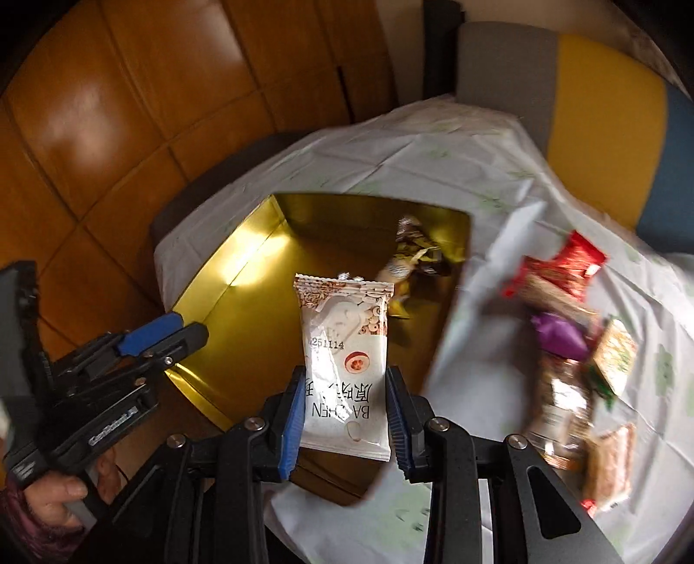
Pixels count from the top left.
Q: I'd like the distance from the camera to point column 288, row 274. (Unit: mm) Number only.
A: 321
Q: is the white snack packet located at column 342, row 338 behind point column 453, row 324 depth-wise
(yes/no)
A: No
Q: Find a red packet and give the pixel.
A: column 563, row 264
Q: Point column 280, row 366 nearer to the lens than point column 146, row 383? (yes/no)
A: No
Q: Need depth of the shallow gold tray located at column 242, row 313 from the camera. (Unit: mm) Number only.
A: 304
